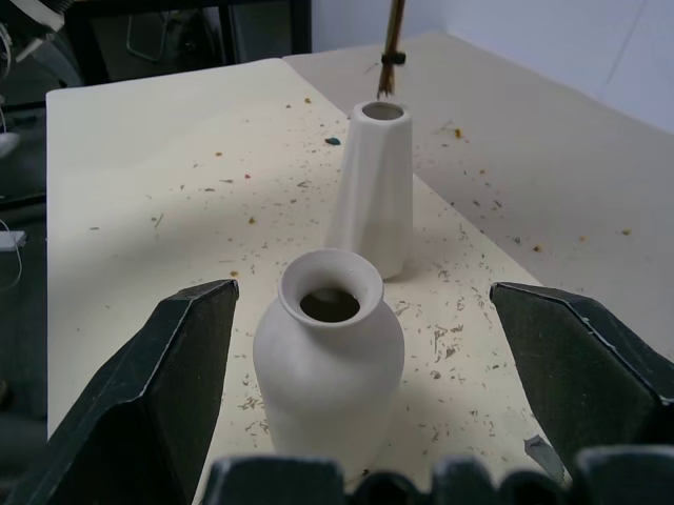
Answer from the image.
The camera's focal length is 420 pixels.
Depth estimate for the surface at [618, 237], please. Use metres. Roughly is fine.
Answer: Around 0.43 metres
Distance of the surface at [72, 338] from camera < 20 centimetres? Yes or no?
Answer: No
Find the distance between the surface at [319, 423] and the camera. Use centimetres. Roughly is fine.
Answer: Around 19 centimetres
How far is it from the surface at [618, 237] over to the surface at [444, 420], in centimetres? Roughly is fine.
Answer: Around 30 centimetres
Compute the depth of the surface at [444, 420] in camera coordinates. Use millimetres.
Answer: Around 282 millimetres
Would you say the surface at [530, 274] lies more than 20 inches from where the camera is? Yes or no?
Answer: No
